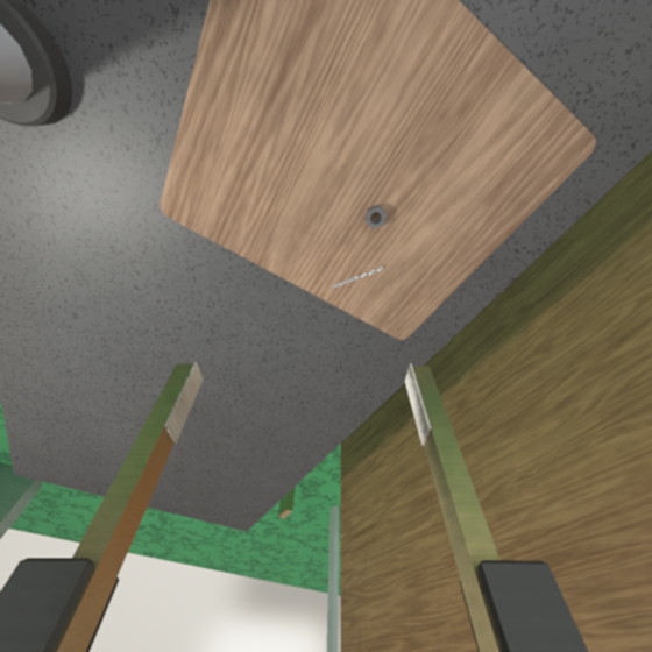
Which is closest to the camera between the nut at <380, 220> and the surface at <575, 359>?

The nut at <380, 220>.

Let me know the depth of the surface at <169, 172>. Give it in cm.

The depth is 30.3 centimeters.

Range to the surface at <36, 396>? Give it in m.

I'd say 0.530 meters.

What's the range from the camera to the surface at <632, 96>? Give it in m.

Roughly 0.255 meters from the viewpoint.

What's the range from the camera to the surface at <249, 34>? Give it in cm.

I'd say 24.0 centimeters.

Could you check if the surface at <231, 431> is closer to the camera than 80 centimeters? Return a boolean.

true

